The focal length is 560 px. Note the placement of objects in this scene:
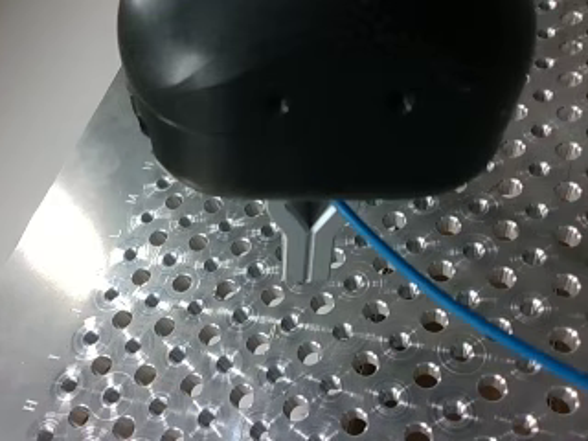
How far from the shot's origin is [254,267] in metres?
0.23

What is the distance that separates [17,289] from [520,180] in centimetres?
21.8

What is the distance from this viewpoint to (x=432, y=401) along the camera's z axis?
0.599 ft

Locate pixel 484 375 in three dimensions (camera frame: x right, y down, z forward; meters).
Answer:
(0.062, 0.050, 0.184)

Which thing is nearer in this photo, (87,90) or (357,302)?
(357,302)

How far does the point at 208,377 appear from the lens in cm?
20.3

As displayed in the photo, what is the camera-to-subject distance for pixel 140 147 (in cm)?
27.9

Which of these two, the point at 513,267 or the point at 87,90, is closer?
the point at 513,267

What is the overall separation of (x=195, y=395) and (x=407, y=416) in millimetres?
75

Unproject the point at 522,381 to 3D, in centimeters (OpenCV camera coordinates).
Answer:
(7.2, 5.1, 18.0)

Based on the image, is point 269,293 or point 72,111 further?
point 72,111

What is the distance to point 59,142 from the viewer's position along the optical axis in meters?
1.36

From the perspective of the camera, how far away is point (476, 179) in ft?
0.74

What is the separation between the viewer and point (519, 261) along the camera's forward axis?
0.20 m

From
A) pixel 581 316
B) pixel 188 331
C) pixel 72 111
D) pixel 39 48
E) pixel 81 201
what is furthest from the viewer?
pixel 39 48

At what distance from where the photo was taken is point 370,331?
0.20m

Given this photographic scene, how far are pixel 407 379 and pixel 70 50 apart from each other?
1.64 metres

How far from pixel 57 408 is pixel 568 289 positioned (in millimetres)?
190

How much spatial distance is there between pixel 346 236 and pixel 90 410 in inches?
4.66

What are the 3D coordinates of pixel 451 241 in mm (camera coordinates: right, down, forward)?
(59, 8, 212)

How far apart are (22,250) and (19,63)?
5.140ft

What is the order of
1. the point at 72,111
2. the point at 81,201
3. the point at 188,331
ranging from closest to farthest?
the point at 188,331, the point at 81,201, the point at 72,111

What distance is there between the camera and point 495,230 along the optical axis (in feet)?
0.69
